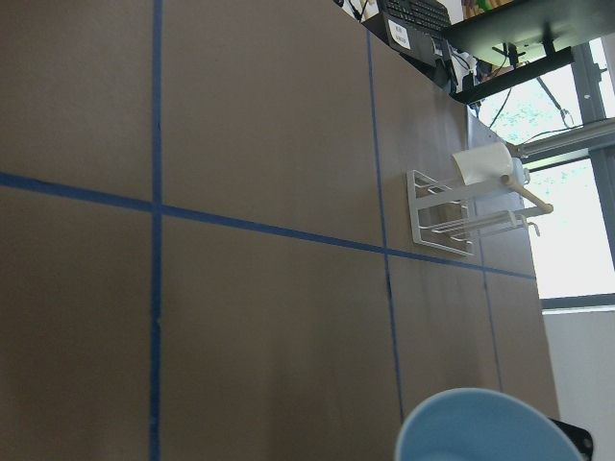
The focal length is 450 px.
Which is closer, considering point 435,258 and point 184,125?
point 184,125

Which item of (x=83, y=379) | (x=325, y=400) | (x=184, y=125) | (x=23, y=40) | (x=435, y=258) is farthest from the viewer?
(x=435, y=258)

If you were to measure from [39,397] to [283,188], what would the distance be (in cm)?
31.9

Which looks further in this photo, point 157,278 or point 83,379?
point 157,278

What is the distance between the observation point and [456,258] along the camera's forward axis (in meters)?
0.808

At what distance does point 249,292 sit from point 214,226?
7.7 centimetres

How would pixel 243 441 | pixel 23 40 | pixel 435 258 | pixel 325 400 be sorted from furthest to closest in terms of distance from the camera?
pixel 435 258
pixel 325 400
pixel 243 441
pixel 23 40

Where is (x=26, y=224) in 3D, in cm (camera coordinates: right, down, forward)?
(-21.2, -0.7, 33.5)

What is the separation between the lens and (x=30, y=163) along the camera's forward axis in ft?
1.140

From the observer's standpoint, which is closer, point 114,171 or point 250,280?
point 114,171

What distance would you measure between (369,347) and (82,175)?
0.390 metres

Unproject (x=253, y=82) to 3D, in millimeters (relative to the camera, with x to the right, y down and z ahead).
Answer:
(-67, -185, 546)

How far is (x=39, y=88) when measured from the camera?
0.367 metres

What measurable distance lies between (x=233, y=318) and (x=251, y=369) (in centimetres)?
5.4

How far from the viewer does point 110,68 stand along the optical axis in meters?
0.416

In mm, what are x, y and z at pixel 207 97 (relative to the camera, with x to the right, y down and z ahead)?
(-110, -149, 489)

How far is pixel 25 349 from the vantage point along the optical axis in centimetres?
31.4

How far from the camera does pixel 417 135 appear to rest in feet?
2.635

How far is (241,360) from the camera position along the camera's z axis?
437mm

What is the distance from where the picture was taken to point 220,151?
0.481 m

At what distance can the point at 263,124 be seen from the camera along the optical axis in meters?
0.539

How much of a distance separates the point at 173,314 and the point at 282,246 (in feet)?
0.509

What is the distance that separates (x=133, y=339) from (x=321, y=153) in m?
0.342
